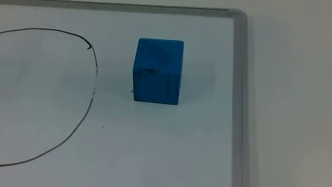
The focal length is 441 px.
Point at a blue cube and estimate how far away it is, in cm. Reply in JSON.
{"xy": [158, 70], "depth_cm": 44.1}
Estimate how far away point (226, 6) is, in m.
0.593
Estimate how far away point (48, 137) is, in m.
0.455
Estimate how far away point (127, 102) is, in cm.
48.2
